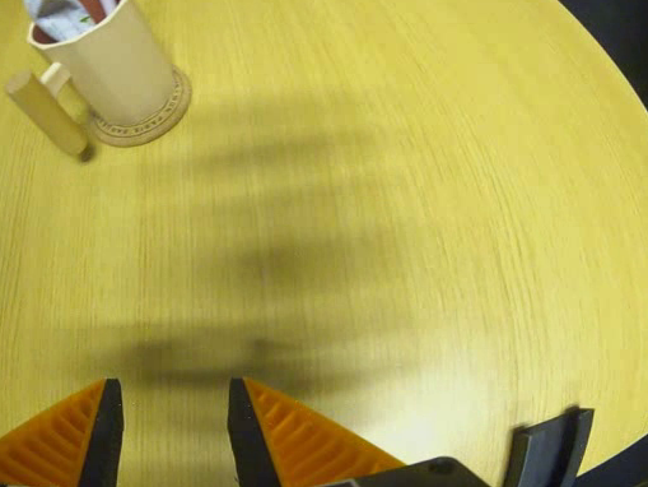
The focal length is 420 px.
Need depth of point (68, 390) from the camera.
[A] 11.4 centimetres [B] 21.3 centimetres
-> [B] 21.3 centimetres
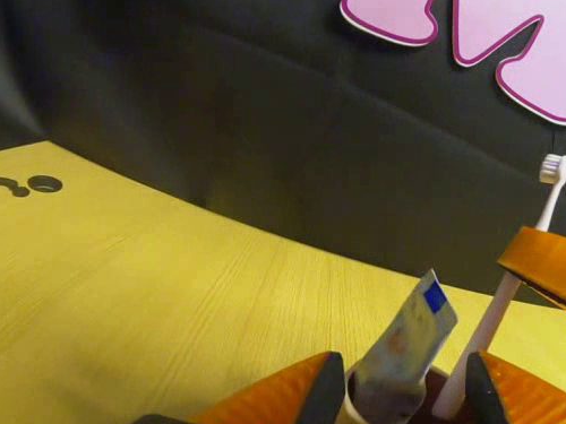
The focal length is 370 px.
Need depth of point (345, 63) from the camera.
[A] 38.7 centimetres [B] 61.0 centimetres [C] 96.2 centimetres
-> [A] 38.7 centimetres
